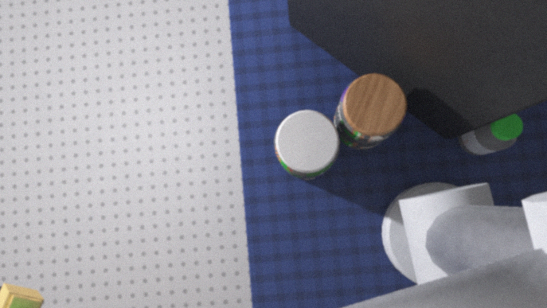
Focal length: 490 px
Distance (point (x=447, y=232), the bottle at (x=492, y=136)) - 0.174 m.
the jar at (x=369, y=111) depth estimate - 0.524 m.
lens-to-bottle at (x=492, y=136) distance - 0.563 m.
viewer distance to point (x=416, y=228) - 0.530 m.
point (x=420, y=197) camera depth - 0.522 m.
